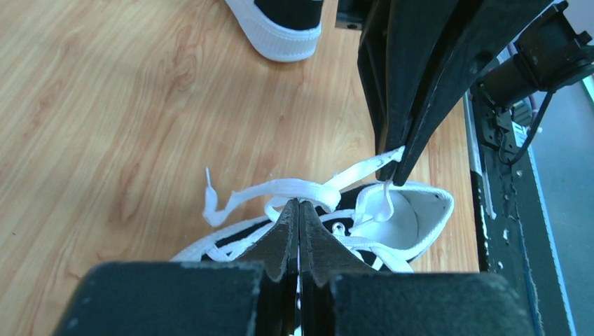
Looking at this photo, what's the depth of the spot at pixel [37, 294]? I need it in centimetres. Reply in plain English.
That's 18.8 centimeters.
Looking at this photo, what's the depth of the spot at pixel [103, 27]? I need it in centimetres. Reply in plain English.
That's 27.1 centimeters.
Looking at this photo, what's the depth of the spot at pixel [422, 26]? I need it in centimetres. Reply in plain English.
That's 11.0 centimeters.
Looking at this photo, what's the depth of the spot at pixel [97, 243]? I need it in centimetres. Reply in plain English.
That's 21.0 centimeters.
